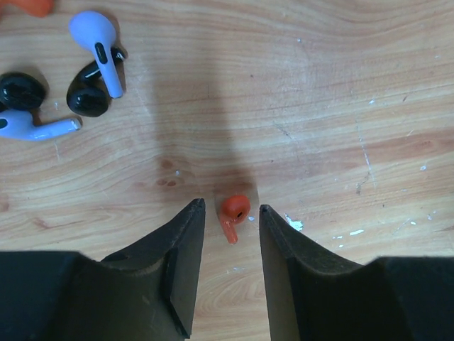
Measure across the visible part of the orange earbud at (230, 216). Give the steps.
Actual size ≈ 1.3 cm
Edge pixels: (220, 212), (241, 221)
Size in pixels = √((241 − 220)² + (221 − 212)²) = 23 px
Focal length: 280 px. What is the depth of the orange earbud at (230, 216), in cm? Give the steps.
Distance = focal length × actual size / size in pixels = 280 × 1.3 / 23 = 15.8 cm
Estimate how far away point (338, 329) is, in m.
0.043
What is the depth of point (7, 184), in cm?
13.8
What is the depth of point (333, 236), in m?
0.175
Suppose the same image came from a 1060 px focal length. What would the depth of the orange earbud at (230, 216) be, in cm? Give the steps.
Distance = focal length × actual size / size in pixels = 1060 × 1.3 / 23 = 59.9 cm
